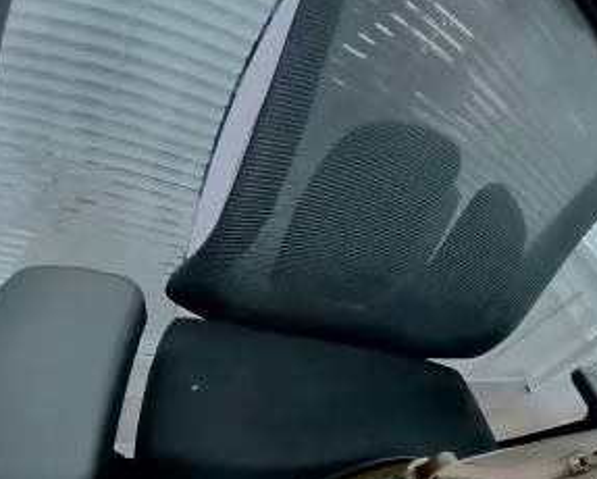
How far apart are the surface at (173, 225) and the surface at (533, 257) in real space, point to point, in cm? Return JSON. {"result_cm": 56.5}
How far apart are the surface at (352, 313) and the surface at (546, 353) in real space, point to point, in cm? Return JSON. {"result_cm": 128.7}
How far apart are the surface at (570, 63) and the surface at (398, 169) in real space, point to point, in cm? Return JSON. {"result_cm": 25.0}
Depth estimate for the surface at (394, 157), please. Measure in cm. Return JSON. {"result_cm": 29.8}
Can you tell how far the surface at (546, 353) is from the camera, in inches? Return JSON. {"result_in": 41.5}
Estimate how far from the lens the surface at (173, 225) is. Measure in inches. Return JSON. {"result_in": 22.1}
